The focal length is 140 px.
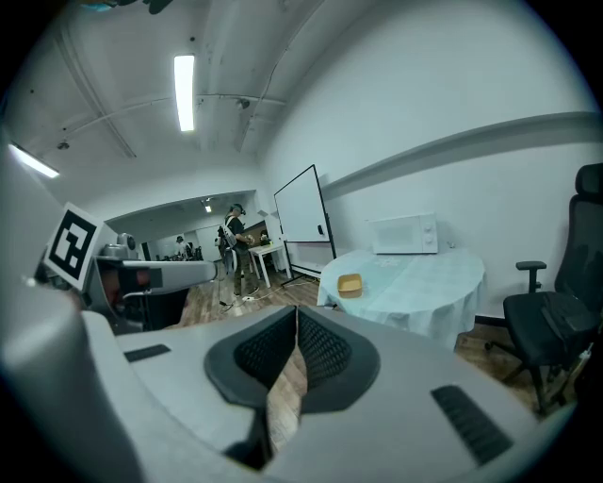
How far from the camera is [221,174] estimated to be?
2705 millimetres

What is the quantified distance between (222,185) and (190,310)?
101.80 inches

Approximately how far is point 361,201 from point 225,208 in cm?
560.6

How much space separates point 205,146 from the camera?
2.406 m

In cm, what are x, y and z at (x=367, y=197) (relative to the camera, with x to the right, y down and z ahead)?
(69.0, -41.6, 134.6)

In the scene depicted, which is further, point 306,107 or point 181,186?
point 181,186

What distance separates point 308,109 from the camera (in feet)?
4.723

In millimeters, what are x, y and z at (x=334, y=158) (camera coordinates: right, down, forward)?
(361, -864, 1391)

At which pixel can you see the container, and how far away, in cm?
[350,286], 67.5 cm

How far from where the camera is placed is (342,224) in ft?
5.692

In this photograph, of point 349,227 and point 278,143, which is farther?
point 278,143

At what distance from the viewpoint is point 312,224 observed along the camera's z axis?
1759mm

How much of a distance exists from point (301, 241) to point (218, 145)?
290.3cm

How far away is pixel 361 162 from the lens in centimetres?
114.6

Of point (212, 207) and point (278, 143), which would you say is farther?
point (212, 207)

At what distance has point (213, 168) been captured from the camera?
2.600 m

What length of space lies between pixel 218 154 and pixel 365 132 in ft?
10.051

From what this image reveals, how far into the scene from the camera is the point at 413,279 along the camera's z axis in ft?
1.769
